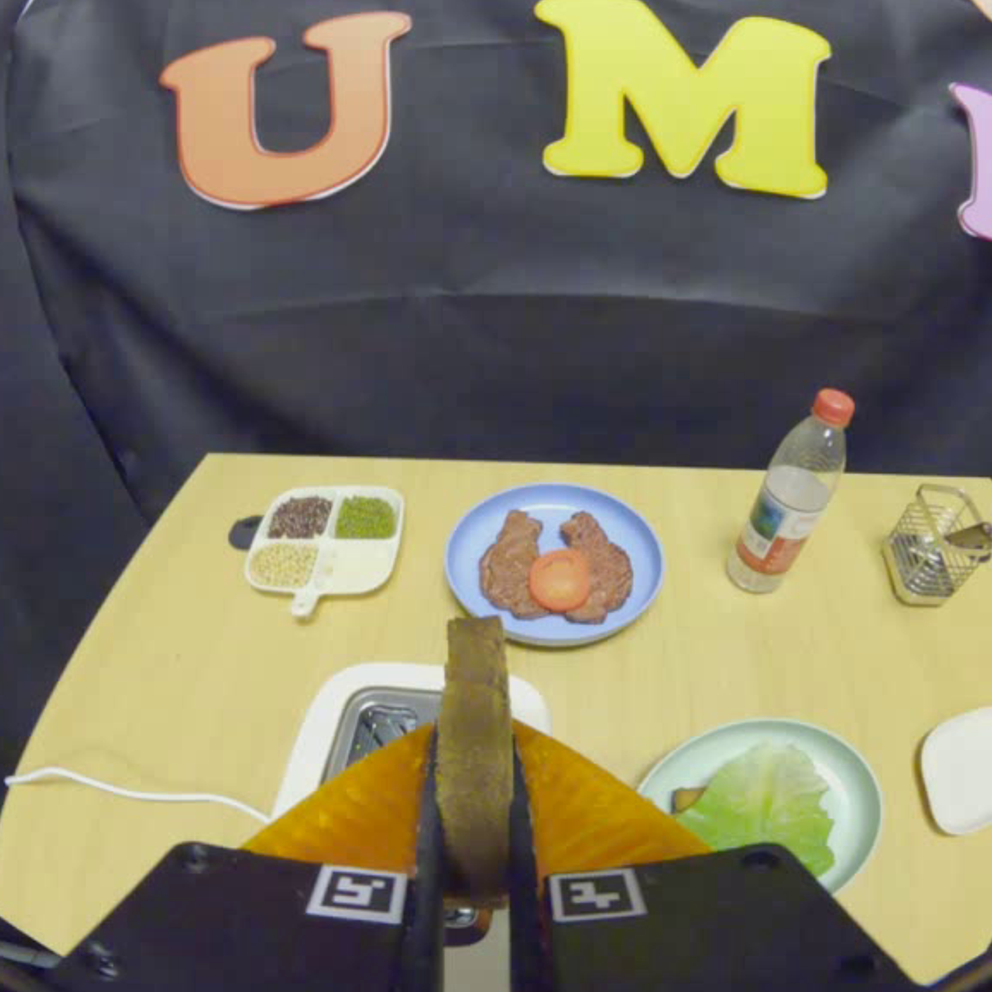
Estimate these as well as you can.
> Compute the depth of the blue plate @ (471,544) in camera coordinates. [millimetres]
520 mm.
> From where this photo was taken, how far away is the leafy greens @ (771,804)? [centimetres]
28.3 cm.
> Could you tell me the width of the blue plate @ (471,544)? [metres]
0.204 m.
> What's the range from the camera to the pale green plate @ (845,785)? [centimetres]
28.6 cm.
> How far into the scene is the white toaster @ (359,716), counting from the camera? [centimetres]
23.8 cm.
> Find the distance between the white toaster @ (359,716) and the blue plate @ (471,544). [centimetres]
29.2 cm.
